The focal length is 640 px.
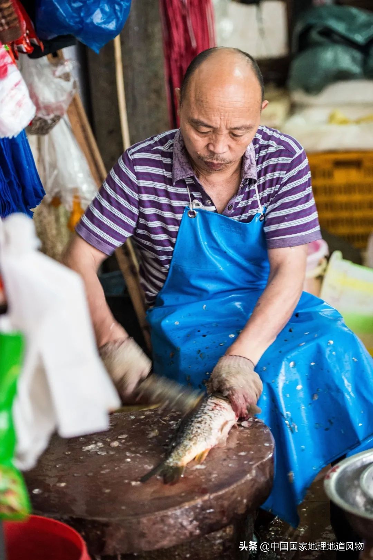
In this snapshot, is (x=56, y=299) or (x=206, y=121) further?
(x=206, y=121)

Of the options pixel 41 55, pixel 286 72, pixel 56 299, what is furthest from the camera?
pixel 286 72

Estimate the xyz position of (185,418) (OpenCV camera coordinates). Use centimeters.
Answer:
(0, 44, 200)

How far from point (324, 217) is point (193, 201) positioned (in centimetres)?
344

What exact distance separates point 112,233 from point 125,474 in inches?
45.3

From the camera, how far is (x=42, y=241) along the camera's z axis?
384cm

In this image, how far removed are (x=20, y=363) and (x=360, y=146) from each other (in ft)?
16.4

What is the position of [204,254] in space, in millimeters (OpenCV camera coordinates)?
(78, -109, 2691)

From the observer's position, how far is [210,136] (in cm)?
244

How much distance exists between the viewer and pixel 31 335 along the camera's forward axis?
1128 millimetres

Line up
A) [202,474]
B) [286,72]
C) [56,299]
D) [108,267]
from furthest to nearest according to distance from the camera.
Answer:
1. [286,72]
2. [108,267]
3. [202,474]
4. [56,299]

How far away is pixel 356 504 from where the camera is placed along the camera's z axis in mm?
1879

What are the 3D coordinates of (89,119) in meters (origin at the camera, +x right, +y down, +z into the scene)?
(-0.72, -1.19, 4.73)

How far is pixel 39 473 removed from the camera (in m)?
1.85

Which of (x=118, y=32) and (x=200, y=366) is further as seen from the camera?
(x=118, y=32)

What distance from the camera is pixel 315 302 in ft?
9.23

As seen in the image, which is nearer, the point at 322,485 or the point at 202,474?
the point at 202,474

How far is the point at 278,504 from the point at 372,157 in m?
4.00

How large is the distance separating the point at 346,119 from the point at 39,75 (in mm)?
3358

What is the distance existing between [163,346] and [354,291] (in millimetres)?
1781

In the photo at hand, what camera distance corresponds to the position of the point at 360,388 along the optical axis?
2.47 m

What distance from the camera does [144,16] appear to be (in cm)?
448

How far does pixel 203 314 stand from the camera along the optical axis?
2.71 meters
